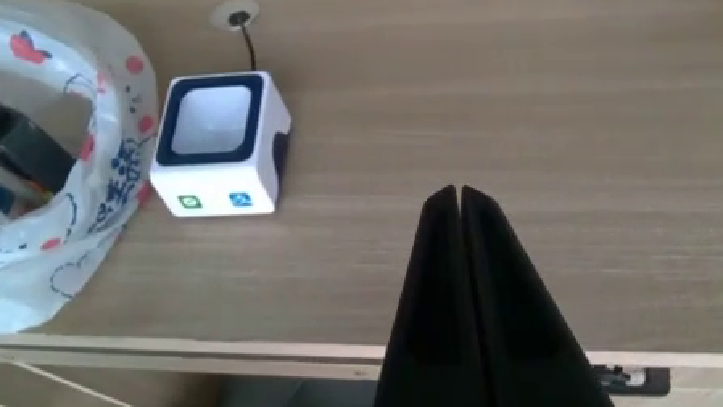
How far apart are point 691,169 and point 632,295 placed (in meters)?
0.135

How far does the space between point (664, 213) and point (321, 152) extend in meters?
0.304

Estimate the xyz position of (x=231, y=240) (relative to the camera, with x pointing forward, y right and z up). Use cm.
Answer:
(46.5, -11.1, -3.3)

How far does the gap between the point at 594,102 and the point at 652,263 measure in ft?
0.563

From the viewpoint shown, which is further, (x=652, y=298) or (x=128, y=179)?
(x=128, y=179)

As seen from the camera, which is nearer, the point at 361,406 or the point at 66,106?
the point at 66,106

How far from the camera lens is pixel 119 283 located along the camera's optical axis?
18.10 inches

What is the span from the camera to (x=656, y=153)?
44.0 centimetres

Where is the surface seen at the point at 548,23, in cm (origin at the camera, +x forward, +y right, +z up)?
(55.4, 19.9, 19.2)

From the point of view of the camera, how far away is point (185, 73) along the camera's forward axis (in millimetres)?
603

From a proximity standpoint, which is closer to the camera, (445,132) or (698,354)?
(698,354)

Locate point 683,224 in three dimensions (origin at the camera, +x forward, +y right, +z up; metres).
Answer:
(0.399, 0.259, -0.016)

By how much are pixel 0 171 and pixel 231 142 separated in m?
0.220

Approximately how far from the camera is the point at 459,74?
1.747ft

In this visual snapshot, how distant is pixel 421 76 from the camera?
1.772 ft

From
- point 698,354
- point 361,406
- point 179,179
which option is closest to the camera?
point 698,354

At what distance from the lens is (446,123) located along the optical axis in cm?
49.8

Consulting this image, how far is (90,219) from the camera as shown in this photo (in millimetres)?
436

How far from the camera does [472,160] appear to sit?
46.9 centimetres

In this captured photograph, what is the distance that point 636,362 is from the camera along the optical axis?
0.361m

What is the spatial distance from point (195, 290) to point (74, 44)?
224mm

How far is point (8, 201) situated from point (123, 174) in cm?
9.7

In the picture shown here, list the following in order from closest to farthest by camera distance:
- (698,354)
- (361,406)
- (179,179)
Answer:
(698,354), (179,179), (361,406)
